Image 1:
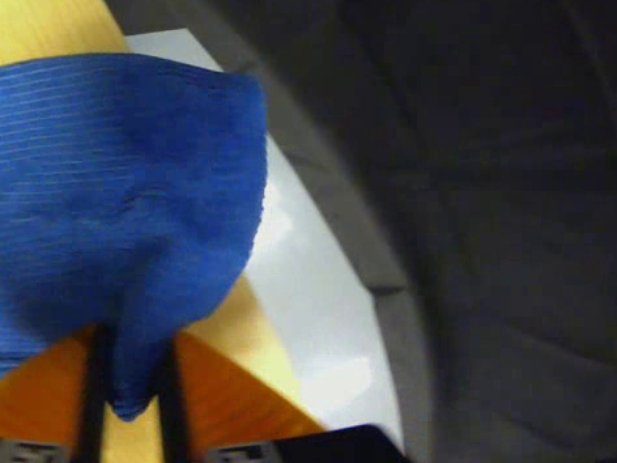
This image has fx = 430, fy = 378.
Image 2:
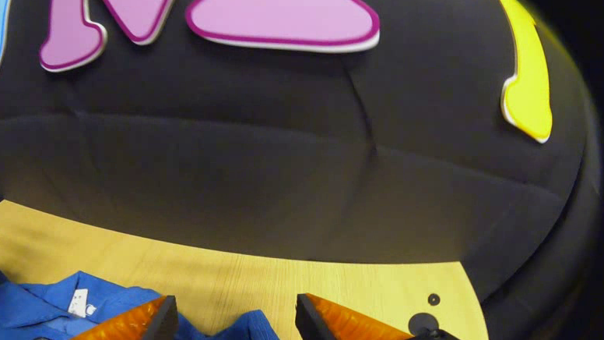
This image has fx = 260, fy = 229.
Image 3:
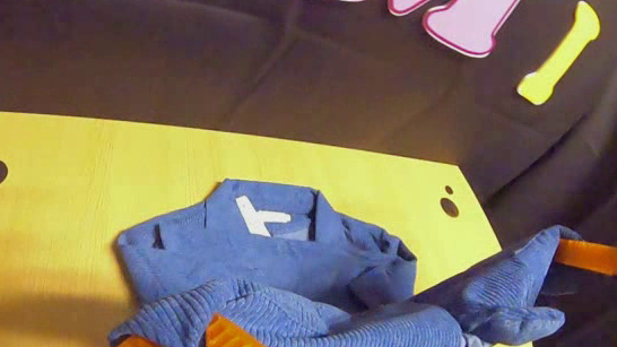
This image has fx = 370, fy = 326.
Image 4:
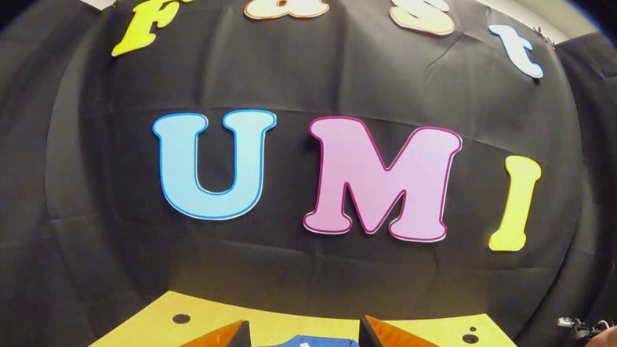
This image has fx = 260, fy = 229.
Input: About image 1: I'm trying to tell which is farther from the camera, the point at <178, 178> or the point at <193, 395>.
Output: The point at <178, 178>
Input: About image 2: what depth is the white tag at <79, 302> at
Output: 0.183m
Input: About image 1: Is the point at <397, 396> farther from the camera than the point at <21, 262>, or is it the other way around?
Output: The point at <397, 396>
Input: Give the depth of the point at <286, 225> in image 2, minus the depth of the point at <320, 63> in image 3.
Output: -0.163m
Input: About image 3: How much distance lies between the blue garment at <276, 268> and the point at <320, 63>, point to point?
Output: 0.317m
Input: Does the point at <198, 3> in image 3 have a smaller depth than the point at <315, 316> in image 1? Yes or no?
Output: Yes
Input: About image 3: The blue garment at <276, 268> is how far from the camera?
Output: 0.452m
